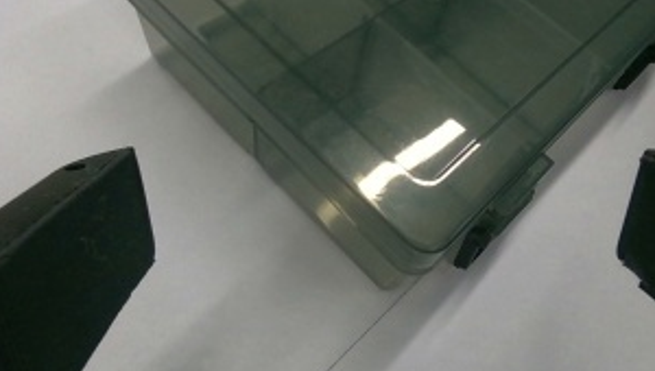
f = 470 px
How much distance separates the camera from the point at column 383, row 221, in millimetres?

Roughly 116 mm from the viewpoint.

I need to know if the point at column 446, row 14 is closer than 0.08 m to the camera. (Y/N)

N

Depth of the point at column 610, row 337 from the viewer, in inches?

Roughly 6.0 in.

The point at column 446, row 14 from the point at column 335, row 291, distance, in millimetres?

The distance is about 119 mm.

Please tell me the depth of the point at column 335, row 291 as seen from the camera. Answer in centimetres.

It's 15.0 cm away.

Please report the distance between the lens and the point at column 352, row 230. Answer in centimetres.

It's about 14.0 cm away.

